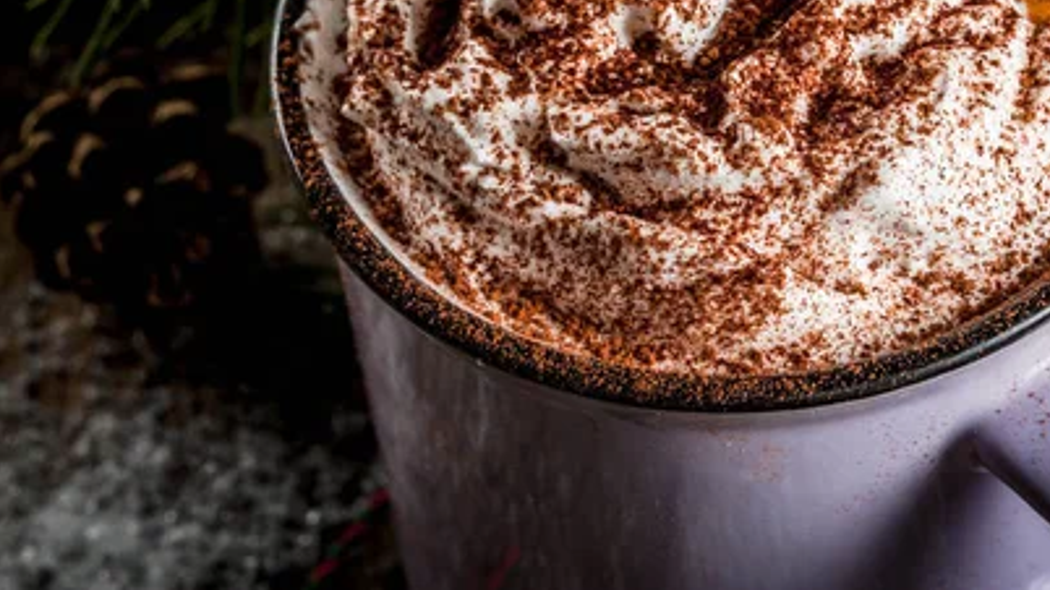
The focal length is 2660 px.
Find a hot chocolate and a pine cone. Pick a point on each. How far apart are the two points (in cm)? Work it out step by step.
Hot chocolate: at (735, 74), depth ≈ 24.5 cm
Pine cone: at (137, 189), depth ≈ 33.3 cm
Gap across the image ≈ 7.4 cm
Depth gap = 33.3 - 24.5 = 8.8 cm
Straight-line distance = sqrt(gap across the image^2 + depth gap^2) = sqrt(7.4^2 + 8.8^2) = 11.5 cm
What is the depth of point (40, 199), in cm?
33.2
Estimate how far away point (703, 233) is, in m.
0.242
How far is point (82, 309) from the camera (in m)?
0.342
